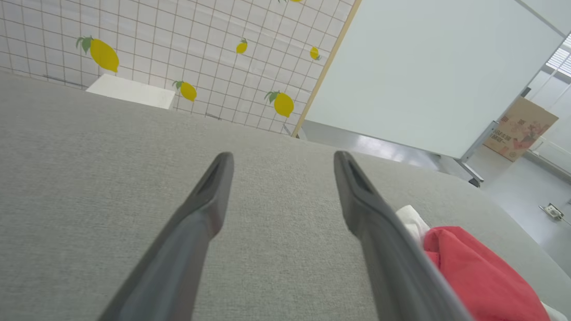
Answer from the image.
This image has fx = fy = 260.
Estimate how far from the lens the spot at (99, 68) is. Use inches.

28.6

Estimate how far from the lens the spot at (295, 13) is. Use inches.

28.9

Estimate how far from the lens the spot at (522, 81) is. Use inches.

51.3

